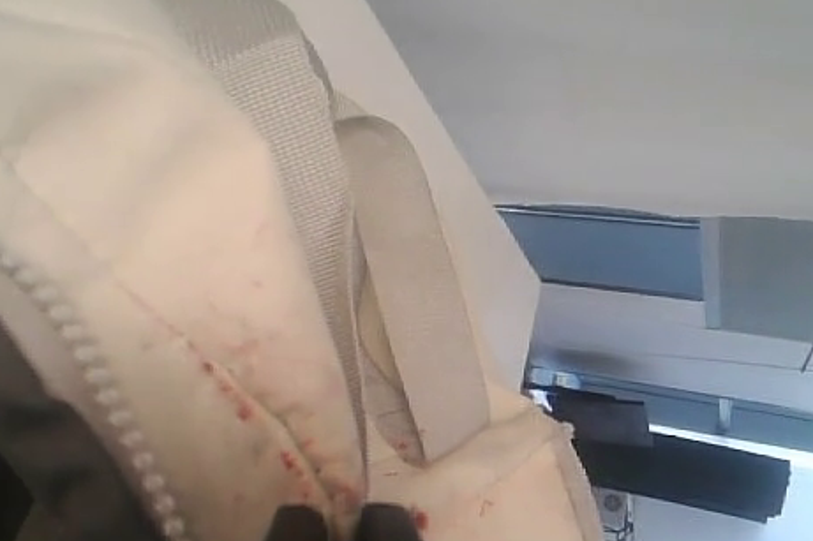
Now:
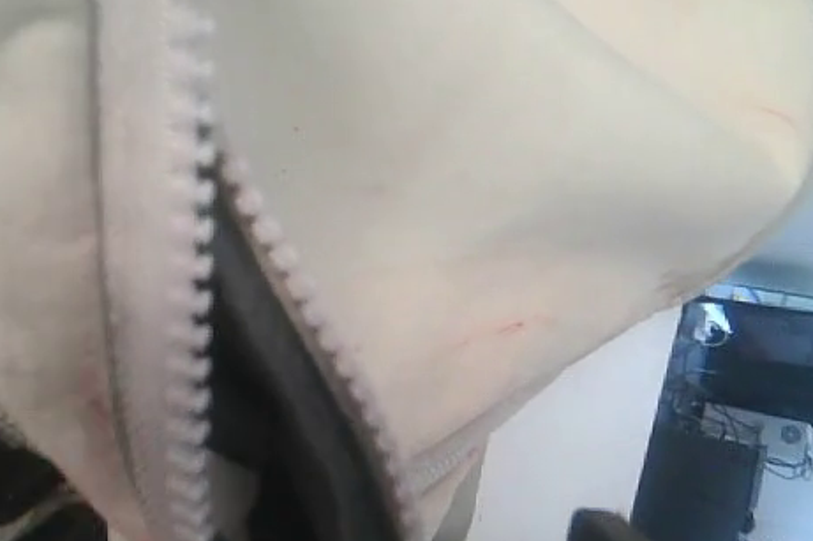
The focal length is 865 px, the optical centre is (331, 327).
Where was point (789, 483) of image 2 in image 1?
out of view
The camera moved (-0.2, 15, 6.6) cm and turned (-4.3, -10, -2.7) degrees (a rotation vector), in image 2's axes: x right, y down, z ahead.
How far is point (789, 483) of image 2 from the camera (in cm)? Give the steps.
In image 1: out of view, so can't triangulate
Depth ~ 405.9 cm
